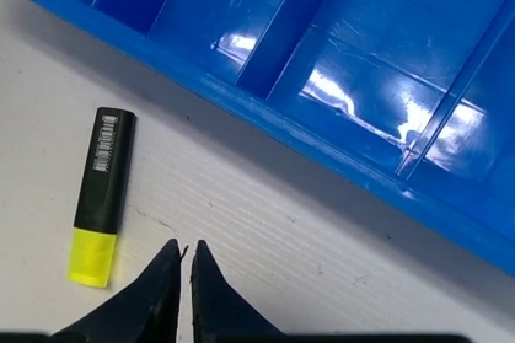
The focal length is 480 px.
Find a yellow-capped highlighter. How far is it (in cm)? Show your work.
Position in the image: (98, 196)
Opposite edges: (86, 286), (118, 109)
Apparent size = √((118 - 86)² + (286 - 109)²) = 180 px
Real size ≈ 10.4 cm
Distance from the camera = focal length · real size / apparent size = 480 · 10.4 / 180 = 27.7 cm
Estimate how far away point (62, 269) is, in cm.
29.9
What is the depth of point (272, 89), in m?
0.26
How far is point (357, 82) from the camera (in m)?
0.25
